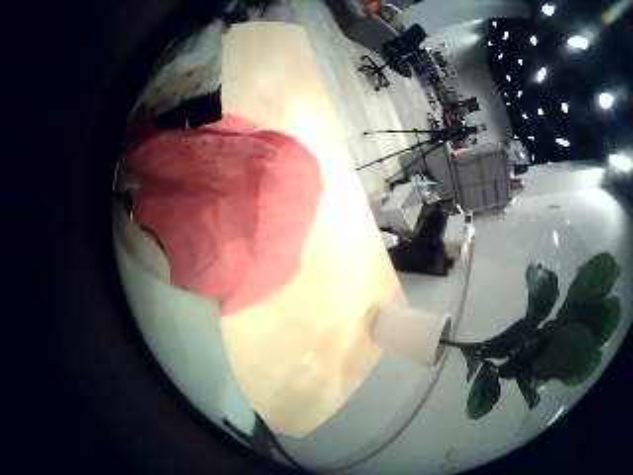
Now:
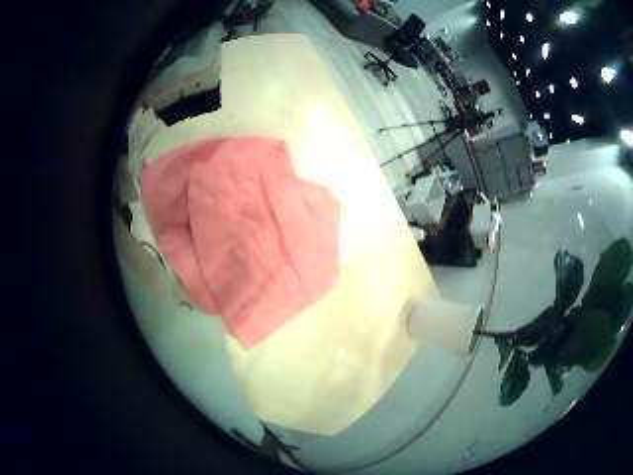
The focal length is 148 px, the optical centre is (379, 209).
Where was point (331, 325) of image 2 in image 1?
[290, 323]
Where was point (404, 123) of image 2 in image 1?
[389, 129]
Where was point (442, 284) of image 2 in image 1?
[410, 290]
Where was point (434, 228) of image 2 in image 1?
[407, 235]
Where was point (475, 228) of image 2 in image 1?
[448, 238]
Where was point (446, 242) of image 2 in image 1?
[417, 250]
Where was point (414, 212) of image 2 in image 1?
[389, 218]
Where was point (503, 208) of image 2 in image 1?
[477, 222]
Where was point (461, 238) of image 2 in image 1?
[433, 247]
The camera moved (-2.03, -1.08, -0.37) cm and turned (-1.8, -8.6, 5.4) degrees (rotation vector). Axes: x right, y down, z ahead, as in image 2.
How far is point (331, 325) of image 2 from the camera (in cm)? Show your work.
Same point in image 1: (290, 323)
Lens distortion: too large to triangulate
Depth by eye ≈ 26.0 cm
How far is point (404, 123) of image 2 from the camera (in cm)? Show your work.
Same point in image 1: (389, 129)
Lens distortion: too large to triangulate
Depth by eye ≈ 203.3 cm
